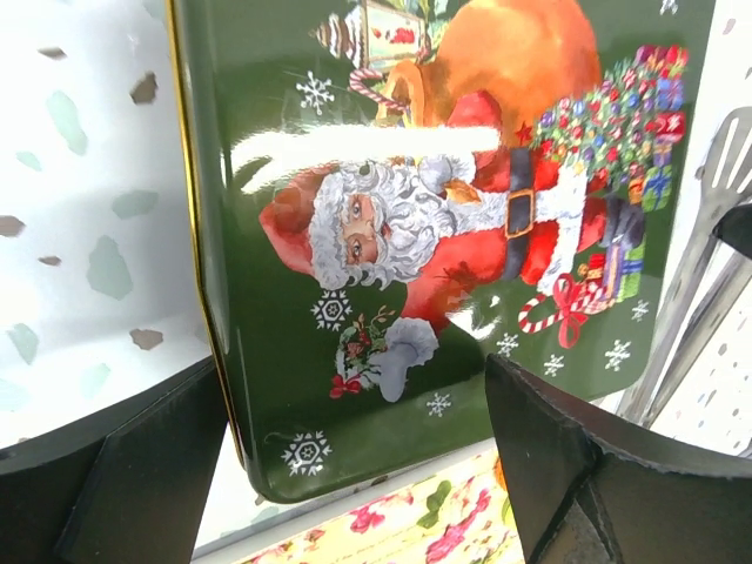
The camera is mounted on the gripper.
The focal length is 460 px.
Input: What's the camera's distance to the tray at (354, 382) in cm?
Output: It's roughly 13.1cm from the lens.
